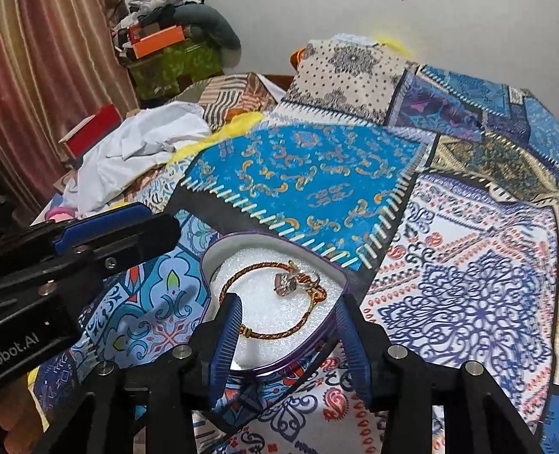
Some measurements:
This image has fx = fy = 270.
Say the depth of point x=125, y=68.
Answer:
1247 mm
the depth at point x=443, y=339?
Answer:
117 mm
what depth is point x=258, y=19 at
Answer:
1192 mm
